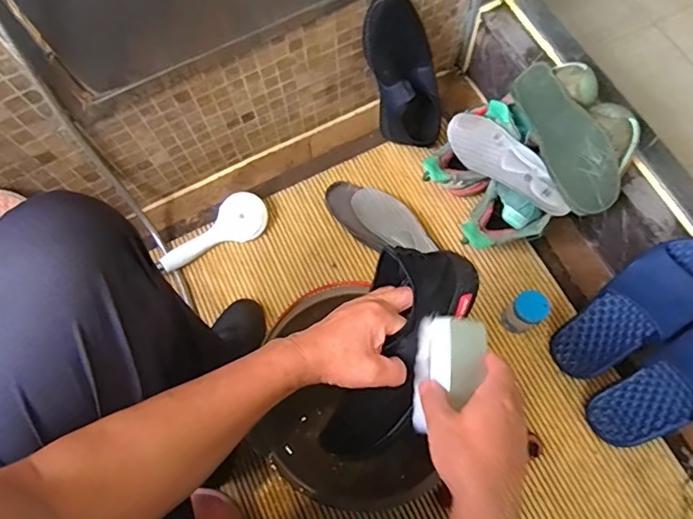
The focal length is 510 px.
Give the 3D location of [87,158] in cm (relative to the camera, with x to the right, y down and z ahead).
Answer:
(-41.5, -16.2, 80.0)

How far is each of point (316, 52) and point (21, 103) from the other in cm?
44.3

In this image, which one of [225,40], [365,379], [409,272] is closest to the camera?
[365,379]

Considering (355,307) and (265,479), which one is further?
(265,479)

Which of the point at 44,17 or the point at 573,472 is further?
the point at 573,472

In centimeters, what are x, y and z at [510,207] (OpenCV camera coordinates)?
(25.3, -8.1, 80.1)

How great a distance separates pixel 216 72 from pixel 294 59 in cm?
13.4

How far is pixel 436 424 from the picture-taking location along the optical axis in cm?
42.4

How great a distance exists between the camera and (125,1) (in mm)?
610

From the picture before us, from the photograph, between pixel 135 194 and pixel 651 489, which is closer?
pixel 651 489

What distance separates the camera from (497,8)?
911 millimetres

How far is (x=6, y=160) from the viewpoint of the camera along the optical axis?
72.8 cm

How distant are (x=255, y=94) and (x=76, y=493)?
67.4 centimetres

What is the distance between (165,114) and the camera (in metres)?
0.797

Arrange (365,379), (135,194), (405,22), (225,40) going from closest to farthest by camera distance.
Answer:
(365,379), (225,40), (405,22), (135,194)

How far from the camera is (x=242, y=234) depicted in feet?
3.009

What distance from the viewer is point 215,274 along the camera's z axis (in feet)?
2.991

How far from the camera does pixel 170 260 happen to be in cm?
89.3

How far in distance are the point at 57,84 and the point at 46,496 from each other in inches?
20.47

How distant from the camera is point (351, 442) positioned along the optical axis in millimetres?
570

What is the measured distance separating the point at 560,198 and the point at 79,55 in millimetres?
678

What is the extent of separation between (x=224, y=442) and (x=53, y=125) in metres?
0.540

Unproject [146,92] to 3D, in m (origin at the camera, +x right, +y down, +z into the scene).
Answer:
(-0.293, -0.244, 0.735)
